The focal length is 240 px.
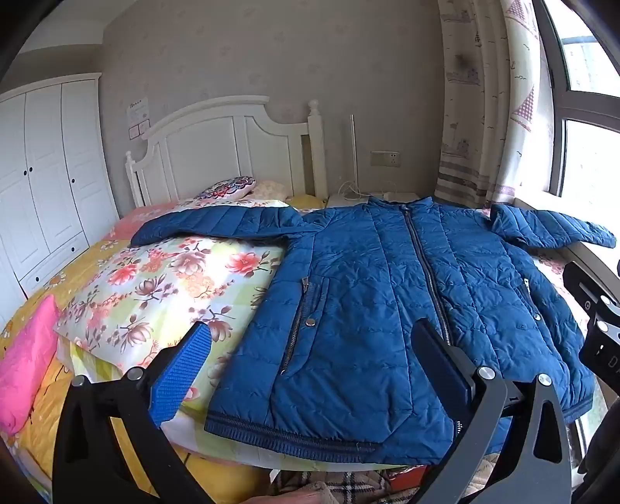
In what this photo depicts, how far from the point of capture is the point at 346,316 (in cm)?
30.5

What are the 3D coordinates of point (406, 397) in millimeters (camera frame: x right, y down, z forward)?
(92, 137, 192)

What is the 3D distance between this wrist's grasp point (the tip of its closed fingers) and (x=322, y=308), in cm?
19.7

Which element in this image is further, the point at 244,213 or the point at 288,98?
the point at 288,98

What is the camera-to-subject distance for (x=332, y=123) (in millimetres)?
1162

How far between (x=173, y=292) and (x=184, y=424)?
221mm

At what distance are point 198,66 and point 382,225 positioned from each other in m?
1.54

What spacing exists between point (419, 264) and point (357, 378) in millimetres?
242

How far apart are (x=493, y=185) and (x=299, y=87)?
108.3 centimetres

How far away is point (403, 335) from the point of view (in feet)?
0.87

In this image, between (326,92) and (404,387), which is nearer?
(404,387)

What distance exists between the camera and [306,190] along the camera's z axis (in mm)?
1351

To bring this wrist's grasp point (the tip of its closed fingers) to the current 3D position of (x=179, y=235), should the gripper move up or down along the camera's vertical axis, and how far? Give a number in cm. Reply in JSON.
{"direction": "up", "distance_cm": 8.5}

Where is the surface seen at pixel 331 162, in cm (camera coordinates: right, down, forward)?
(11.0, -53.2, 127.1)

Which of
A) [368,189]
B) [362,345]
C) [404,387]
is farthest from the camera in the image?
[368,189]

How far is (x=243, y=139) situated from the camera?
4.059 ft

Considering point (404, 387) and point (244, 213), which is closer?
point (404, 387)

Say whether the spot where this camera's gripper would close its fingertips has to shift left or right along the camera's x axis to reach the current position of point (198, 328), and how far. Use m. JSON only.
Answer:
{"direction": "left", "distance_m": 0.050}

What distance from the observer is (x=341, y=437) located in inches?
6.63

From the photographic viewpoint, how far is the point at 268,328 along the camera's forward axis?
0.981 feet

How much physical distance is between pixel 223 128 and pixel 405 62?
1118 millimetres

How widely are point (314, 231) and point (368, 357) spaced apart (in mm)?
329

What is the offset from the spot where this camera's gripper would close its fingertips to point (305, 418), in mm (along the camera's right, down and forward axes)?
(-5, 116, 57)

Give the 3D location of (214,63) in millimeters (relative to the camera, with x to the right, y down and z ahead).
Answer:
(-605, -1201, 1034)

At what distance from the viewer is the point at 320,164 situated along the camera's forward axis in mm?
1258

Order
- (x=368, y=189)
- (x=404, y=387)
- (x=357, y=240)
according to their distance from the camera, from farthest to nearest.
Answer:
(x=368, y=189) → (x=357, y=240) → (x=404, y=387)

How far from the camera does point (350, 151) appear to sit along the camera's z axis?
122.6cm
